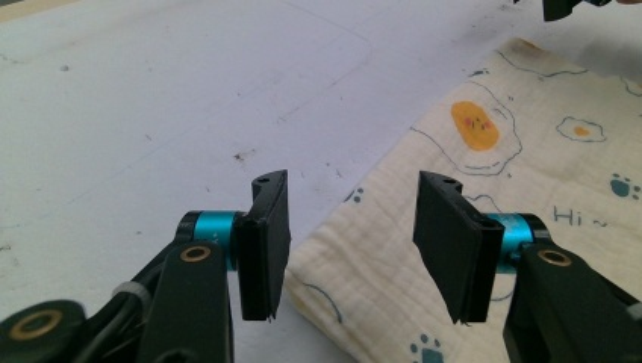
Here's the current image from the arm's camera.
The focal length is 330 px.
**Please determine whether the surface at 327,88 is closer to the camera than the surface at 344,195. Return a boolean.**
false

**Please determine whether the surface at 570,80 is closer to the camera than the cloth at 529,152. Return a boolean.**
false

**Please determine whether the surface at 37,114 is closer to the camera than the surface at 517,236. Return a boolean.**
false

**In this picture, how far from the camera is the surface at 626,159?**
approx. 21.6 centimeters

